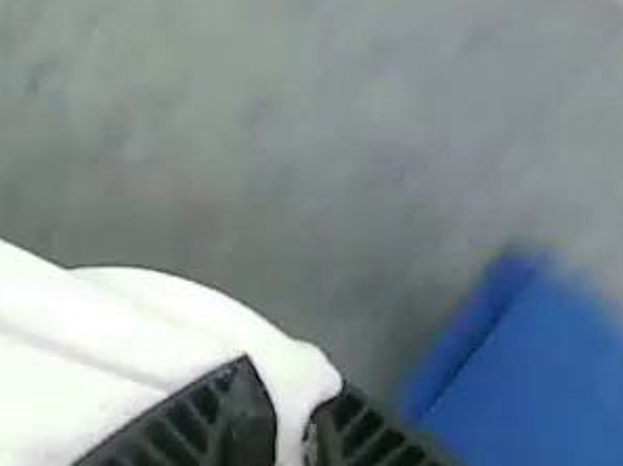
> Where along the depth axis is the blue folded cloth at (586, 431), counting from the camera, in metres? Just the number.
0.358
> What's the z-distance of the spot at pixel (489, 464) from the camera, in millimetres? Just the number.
343
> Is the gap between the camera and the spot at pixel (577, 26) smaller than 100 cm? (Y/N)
Y
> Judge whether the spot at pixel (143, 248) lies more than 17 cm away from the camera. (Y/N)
Y
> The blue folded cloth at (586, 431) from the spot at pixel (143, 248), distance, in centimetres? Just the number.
18.9
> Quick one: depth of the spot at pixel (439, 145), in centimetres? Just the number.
45.7
